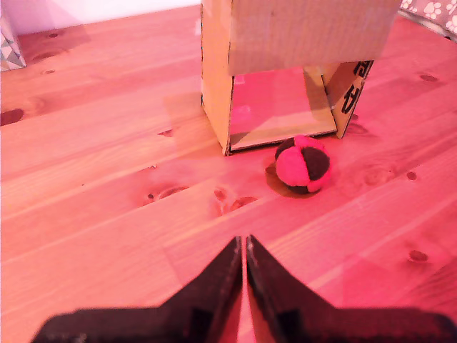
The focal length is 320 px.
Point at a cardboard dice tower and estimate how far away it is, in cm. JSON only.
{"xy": [286, 63], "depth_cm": 29.5}
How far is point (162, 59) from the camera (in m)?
0.50
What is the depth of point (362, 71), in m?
0.34
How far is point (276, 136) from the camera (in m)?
0.38
